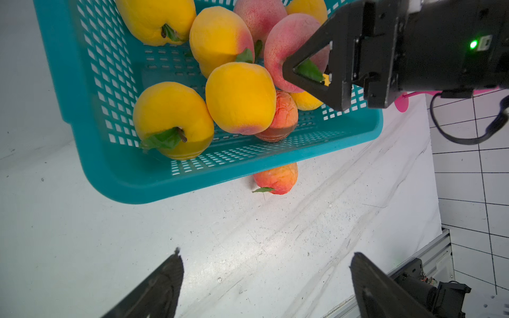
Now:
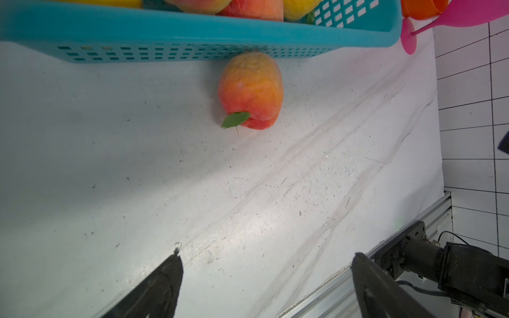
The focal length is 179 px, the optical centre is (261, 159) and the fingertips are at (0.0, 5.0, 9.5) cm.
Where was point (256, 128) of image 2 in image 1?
[277, 194]
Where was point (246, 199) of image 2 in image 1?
[267, 243]
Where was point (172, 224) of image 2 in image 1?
[216, 264]
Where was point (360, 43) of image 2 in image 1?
[351, 144]
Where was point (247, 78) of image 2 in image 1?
[274, 170]
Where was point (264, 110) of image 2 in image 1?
[284, 187]
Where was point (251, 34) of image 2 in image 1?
[281, 162]
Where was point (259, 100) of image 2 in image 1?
[282, 182]
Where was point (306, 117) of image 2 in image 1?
[313, 176]
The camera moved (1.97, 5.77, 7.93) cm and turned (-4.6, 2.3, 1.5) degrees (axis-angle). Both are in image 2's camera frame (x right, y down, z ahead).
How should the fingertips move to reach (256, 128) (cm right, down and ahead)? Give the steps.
Same point in image 1: (277, 194)
Lens distortion: small, but non-square pixels can throw off triangulation
Estimated depth ≈ 19.1 cm
Right of the camera ≈ -0.5 cm
Down from the camera ≈ -3.1 cm
From the fingertips = (right, down, depth) - fingertips = (-0.5, -3.1, 19.1) - (0.0, 5.0, 9.5) = (-0.5, -8.1, 9.6) cm
Between the fingers? no
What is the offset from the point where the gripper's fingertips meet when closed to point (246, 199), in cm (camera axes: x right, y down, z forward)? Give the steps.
Same point in image 1: (267, 243)
Lens distortion: small, but non-square pixels can throw off triangulation
Estimated depth ≈ 21.7 cm
Right of the camera ≈ -1.8 cm
Down from the camera ≈ 4.5 cm
From the fingertips = (right, down, depth) - fingertips = (-1.8, 4.5, 21.7) - (0.0, 5.0, 9.5) = (-1.8, -0.5, 12.2) cm
Between the fingers? no
